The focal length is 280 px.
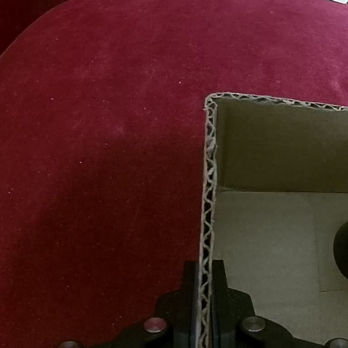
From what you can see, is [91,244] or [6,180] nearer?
[91,244]

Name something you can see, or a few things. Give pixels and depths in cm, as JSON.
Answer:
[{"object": "cardboard box", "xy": [209, 174], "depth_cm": 8.2}]

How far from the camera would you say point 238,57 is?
0.212m

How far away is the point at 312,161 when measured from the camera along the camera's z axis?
11.7 cm

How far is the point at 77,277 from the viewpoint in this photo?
13.2 centimetres

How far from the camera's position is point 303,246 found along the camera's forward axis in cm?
12.8

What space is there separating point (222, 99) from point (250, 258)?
0.257ft

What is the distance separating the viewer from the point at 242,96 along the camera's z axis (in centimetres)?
9.3

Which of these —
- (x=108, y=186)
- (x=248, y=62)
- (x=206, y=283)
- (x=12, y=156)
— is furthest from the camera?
(x=248, y=62)

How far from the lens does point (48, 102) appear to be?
0.206 meters

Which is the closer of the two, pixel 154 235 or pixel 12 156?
pixel 154 235

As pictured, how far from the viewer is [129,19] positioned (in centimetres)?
26.5

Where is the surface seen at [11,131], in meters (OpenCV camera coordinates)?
(-0.130, -0.036, 0.196)

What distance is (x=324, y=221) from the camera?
0.133 meters

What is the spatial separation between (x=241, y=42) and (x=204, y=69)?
0.172 ft

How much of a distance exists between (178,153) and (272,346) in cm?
12.2

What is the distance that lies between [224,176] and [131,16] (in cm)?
23.0

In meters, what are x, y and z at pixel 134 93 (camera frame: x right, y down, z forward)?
(-0.030, -0.059, 0.199)
